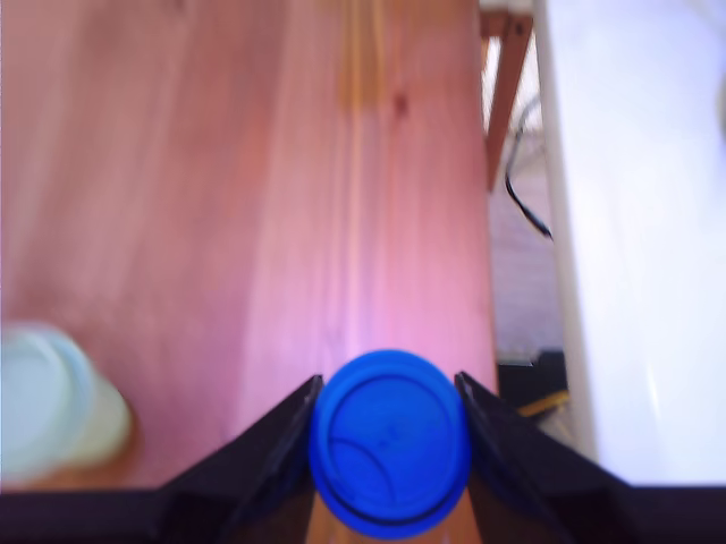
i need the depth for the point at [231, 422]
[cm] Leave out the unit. 16.7
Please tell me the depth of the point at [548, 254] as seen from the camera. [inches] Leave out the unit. 40.4
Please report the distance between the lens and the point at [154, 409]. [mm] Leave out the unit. 168
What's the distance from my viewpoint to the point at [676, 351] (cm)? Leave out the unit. 16.2
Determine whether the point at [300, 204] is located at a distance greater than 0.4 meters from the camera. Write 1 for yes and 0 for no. 0
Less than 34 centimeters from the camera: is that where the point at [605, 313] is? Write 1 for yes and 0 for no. 1
